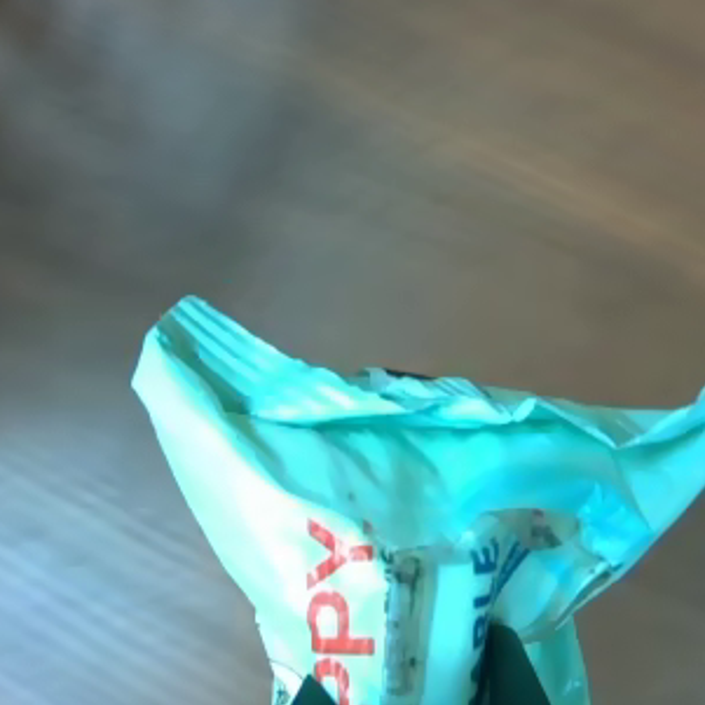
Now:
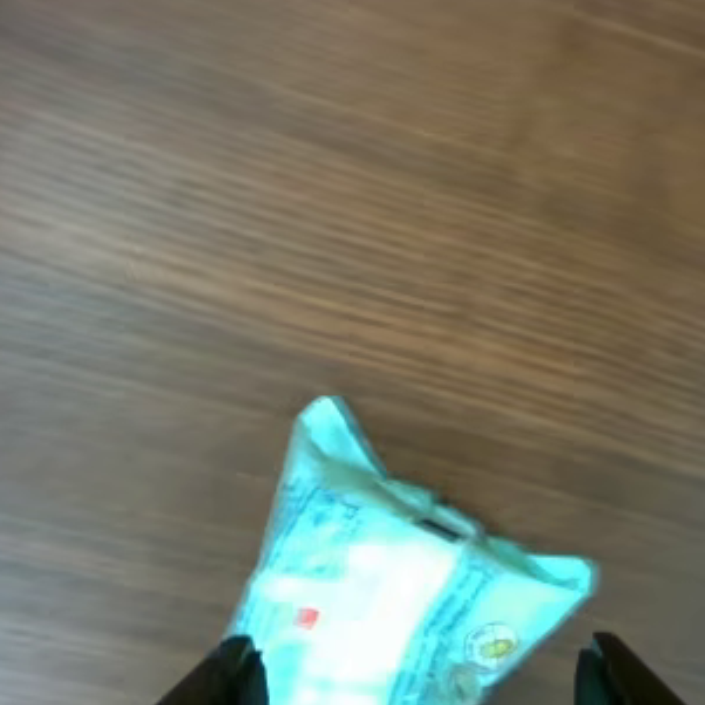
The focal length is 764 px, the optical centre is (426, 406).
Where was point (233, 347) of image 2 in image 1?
[654, 285]
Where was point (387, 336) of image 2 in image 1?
out of view
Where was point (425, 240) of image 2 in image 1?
out of view
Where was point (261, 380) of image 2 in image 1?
[674, 319]
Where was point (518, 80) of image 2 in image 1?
out of view
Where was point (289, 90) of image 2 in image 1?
out of view
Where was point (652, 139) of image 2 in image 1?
out of view
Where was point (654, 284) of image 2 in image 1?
out of view
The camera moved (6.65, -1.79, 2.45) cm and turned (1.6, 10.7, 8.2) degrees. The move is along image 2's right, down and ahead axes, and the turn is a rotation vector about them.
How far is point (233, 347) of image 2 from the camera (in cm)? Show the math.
In image 1: (654, 285)
Lens distortion: small
Corrected for the turn = (654, 285) rotated by (-1.6, -10.7, -8.2) degrees = (488, 291)
Parallax in x = 488 - 233 = 255 px
Pixels from centre = 488 - 426 = 62 px
Depth = (focal length * move right - pixels from centre * move ahead) / parallax = (764 * 6.65 - 62 * 2.45) / 255 = (5080.6 - 151.9) / 255 = 4928.7 / 255 = 19.3 cm
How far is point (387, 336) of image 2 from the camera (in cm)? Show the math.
In image 1: out of view, so can't triangulate
Estimated depth ~ 19.6 cm
